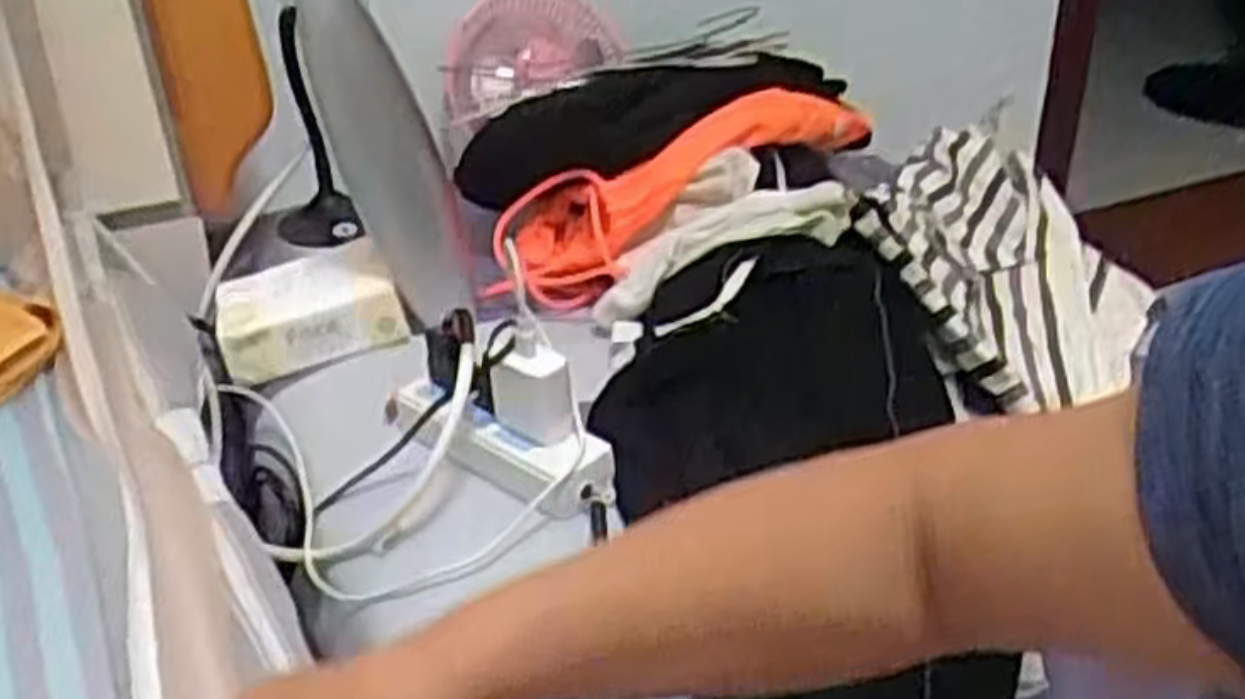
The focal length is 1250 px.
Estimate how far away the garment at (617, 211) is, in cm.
108.3
